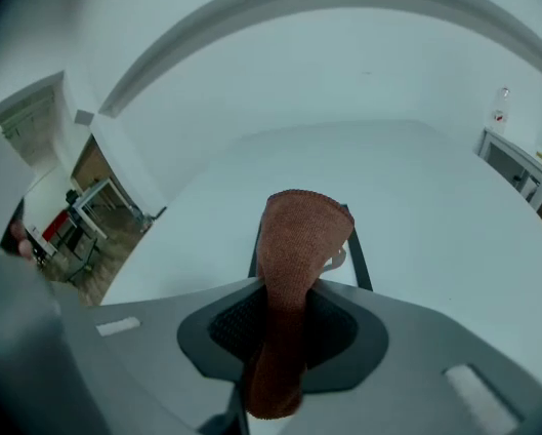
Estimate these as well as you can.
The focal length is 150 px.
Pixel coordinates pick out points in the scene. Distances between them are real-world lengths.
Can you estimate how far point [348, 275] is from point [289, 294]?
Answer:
12.0 cm
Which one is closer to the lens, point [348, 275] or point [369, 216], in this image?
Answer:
Point [348, 275]
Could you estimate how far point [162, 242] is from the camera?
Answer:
32.2 cm
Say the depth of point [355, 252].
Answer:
18.7 cm
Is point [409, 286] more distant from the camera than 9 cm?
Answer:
Yes
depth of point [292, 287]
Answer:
8.9 cm
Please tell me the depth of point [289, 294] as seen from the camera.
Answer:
8.9 cm
